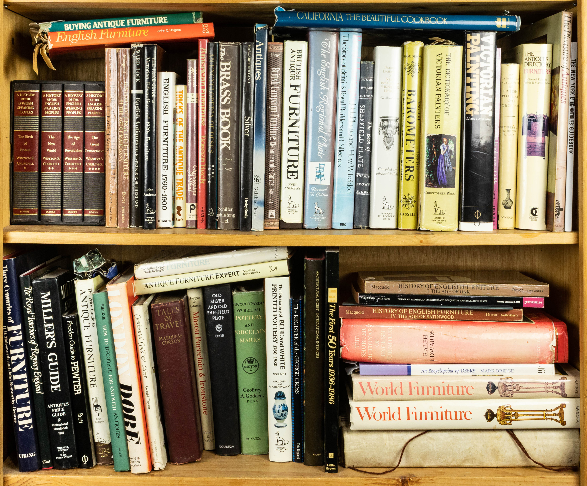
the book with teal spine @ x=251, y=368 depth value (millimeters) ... 909
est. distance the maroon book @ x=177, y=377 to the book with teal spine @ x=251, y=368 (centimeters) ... 10.9
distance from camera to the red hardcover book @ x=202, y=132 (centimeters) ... 87.6
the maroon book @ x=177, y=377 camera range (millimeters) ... 890
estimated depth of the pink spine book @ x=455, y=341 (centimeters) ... 89.8
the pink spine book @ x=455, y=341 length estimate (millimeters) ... 332
